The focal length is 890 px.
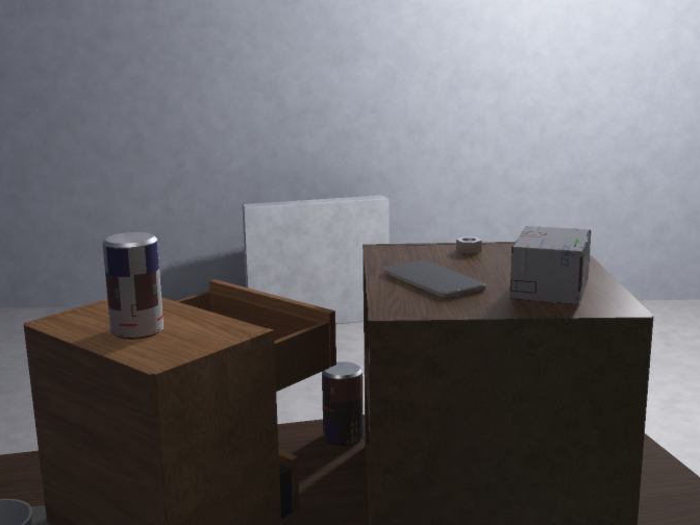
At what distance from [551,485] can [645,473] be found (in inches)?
13.83

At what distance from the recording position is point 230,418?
1.080 m

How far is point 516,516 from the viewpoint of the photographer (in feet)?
3.523

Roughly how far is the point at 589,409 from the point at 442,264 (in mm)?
298

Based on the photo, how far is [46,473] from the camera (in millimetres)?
1195

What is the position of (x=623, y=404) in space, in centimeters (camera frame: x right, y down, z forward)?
(31.3, 16.3, 103.6)

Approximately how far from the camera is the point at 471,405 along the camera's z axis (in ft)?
3.397

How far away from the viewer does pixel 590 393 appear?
3.386 ft

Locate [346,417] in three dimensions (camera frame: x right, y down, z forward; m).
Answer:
(-0.006, 0.247, 1.423)

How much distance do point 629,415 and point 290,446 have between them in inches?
23.28

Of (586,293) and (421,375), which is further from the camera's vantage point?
(586,293)

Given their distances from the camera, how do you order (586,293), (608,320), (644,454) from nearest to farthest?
1. (608,320)
2. (586,293)
3. (644,454)

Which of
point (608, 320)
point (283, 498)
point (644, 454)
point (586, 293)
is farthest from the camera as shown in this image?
point (644, 454)

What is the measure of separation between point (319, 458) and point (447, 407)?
16.53 inches

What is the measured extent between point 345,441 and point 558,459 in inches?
18.05

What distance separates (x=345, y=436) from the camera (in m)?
1.431

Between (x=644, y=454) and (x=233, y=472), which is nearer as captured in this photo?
(x=233, y=472)

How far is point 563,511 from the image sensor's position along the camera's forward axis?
107.2cm

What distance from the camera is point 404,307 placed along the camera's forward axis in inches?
41.44

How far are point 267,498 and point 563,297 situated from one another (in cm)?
45.6

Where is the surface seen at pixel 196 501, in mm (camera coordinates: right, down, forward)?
(-184, 286, 1058)

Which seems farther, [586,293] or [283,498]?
[283,498]

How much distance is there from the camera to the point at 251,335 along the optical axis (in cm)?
109.4
